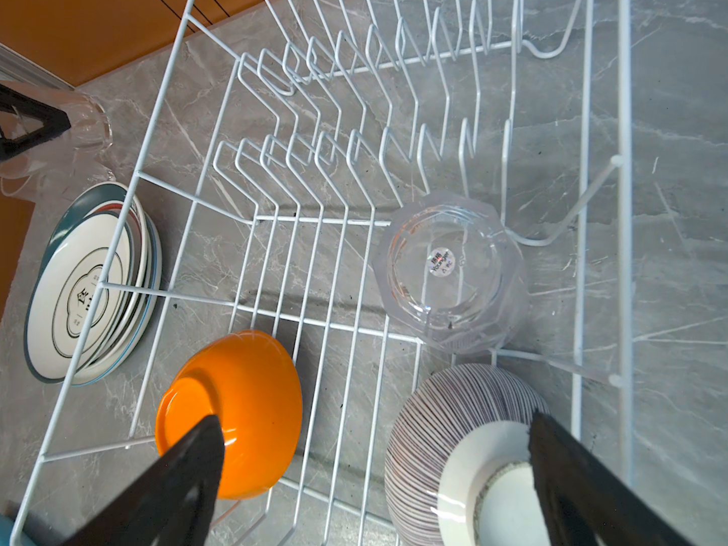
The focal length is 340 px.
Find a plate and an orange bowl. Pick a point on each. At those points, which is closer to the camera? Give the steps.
Plate: pixel (59, 307), depth ~ 40.7 cm
Orange bowl: pixel (237, 380), depth ~ 23.8 cm
Depths: 23.8 < 40.7
Closer to the camera: orange bowl
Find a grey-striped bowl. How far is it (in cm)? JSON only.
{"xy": [472, 395], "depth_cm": 18.3}
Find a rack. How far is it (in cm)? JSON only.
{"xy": [364, 95], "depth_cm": 35.0}
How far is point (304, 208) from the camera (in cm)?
34.2
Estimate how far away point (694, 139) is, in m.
0.228
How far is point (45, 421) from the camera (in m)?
0.415
